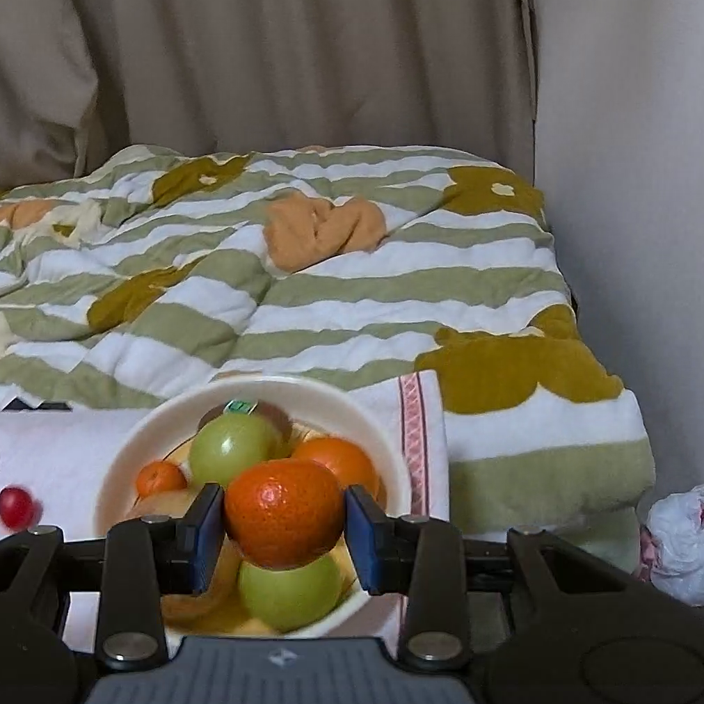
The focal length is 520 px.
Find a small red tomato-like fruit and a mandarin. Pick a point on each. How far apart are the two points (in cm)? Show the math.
Small red tomato-like fruit: at (20, 511), depth ≈ 33.6 cm
Mandarin: at (282, 508), depth ≈ 12.5 cm
Gap in the image plane ≈ 20.1 cm
Depth gap = 33.6 - 12.5 = 21.1 cm
Straight-line distance = √(gap in the image plane² + depth gap²) = √(20.1² + 21.1²) = 29.1 cm
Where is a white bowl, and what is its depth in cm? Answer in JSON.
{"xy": [314, 405], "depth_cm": 36.0}
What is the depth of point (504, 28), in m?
0.939
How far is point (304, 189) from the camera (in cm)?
98.9
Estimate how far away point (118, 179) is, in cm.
118.3
